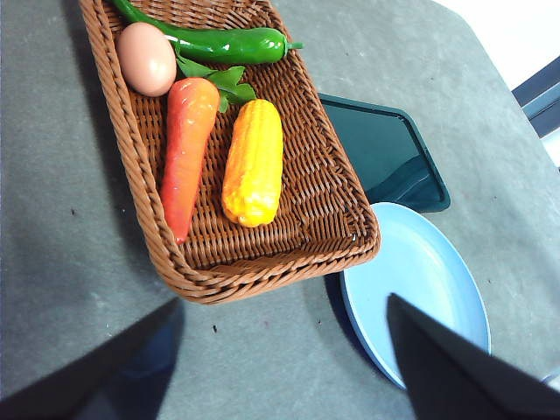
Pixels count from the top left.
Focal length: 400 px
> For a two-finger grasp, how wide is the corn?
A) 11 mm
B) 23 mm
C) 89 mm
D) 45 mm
D)
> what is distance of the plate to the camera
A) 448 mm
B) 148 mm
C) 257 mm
A)
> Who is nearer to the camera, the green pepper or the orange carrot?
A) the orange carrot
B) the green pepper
A)
